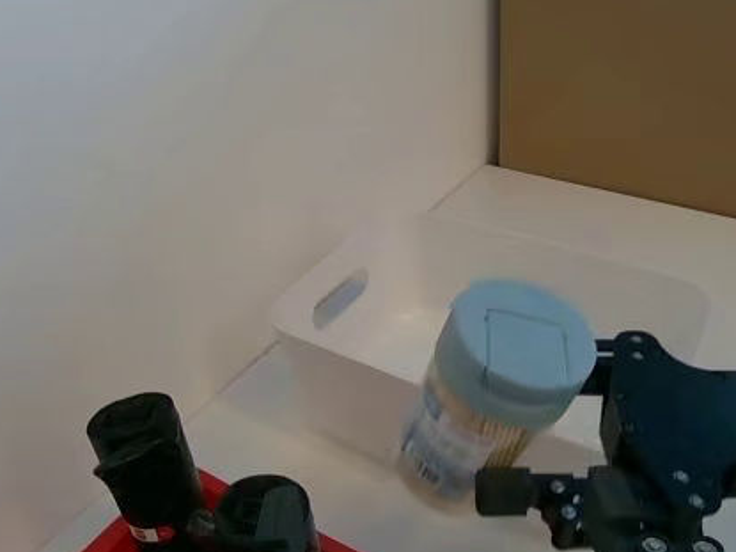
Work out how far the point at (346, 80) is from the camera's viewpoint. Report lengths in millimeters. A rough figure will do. Around 678 mm.
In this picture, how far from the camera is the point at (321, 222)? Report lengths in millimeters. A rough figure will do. Around 705 mm.
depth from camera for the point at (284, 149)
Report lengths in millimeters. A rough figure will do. Around 631 mm.
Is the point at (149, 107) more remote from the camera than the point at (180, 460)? Yes.
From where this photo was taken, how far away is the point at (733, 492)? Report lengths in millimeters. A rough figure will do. Around 245 mm.
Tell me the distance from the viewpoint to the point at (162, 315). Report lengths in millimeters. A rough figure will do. Around 566 mm.
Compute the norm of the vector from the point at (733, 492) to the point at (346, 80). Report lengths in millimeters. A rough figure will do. Around 532 mm.
